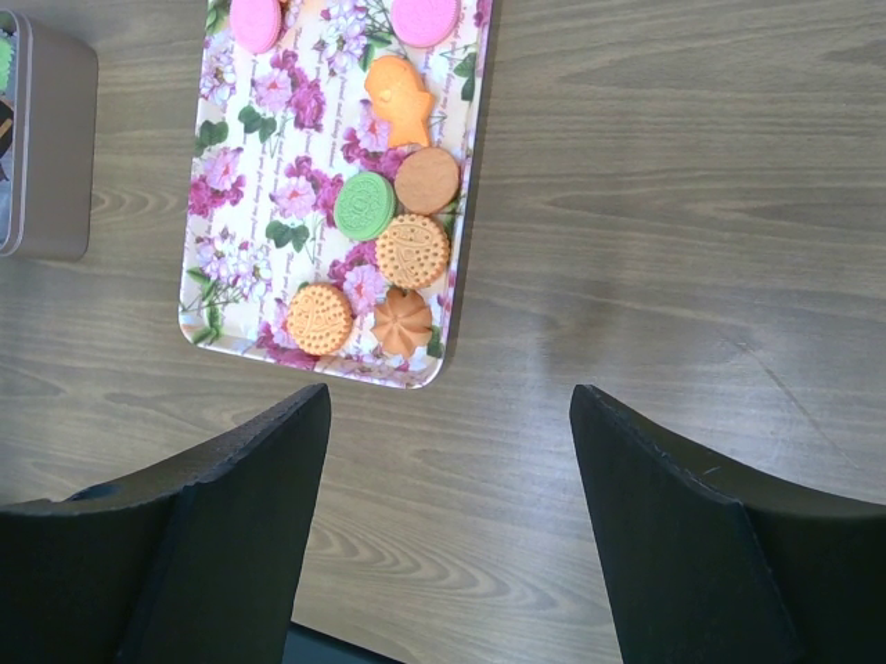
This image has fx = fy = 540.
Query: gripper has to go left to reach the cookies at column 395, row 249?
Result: yep
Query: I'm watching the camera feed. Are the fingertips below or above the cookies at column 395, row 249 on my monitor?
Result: below
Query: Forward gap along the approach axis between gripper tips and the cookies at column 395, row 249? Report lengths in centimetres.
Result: 17.6 centimetres
